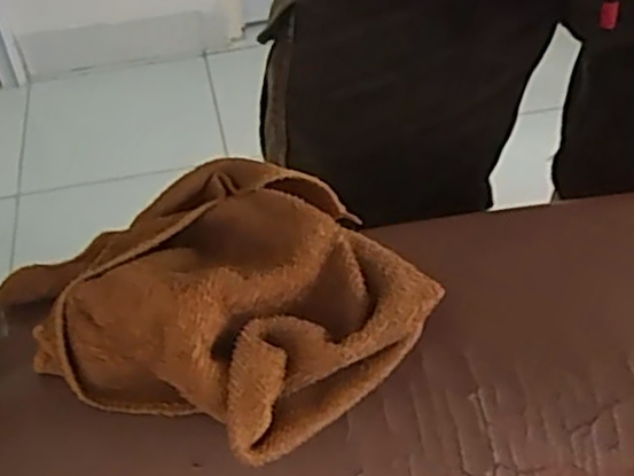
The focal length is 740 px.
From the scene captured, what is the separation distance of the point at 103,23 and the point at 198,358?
1.595 meters

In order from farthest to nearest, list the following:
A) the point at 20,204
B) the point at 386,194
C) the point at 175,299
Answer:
the point at 20,204
the point at 386,194
the point at 175,299

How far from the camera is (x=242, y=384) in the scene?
0.251 metres

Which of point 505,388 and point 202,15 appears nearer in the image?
point 505,388

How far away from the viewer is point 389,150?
0.497 metres

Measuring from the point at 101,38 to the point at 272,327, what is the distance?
158.6cm

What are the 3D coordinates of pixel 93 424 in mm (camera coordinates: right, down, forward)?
(-94, 79, 304)

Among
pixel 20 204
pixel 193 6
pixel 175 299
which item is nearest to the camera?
pixel 175 299

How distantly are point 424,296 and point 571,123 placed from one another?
1.201 feet

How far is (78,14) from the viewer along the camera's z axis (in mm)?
1645

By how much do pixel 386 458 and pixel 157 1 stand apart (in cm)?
162.7

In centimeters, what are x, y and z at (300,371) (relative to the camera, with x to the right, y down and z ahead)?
(-0.6, 4.8, 26.9)

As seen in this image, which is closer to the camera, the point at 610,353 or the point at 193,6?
the point at 610,353

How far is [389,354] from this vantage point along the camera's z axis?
0.936 feet

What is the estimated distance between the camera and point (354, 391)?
0.910 feet

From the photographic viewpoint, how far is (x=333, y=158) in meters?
0.513

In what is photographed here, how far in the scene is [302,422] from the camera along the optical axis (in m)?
0.265

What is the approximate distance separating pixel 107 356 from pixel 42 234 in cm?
117.3

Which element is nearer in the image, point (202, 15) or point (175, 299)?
point (175, 299)

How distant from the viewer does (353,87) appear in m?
0.497

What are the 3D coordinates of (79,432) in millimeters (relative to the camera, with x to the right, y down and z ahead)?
(-99, 81, 300)

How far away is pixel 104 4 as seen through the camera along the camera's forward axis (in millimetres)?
1671

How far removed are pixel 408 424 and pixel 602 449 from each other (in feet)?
0.242
